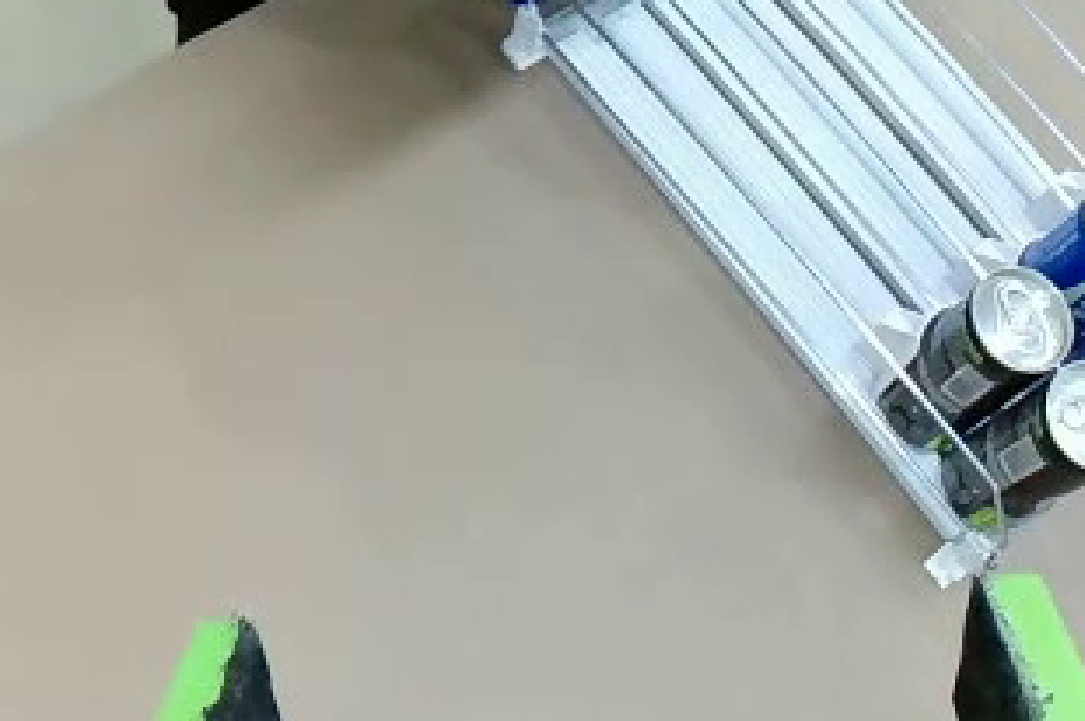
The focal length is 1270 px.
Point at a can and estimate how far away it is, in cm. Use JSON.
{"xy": [1006, 330], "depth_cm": 53.6}
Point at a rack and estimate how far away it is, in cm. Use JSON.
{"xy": [796, 64], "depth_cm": 72.2}
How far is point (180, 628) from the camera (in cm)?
55.7
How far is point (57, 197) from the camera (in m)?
0.63
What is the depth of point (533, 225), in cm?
66.3
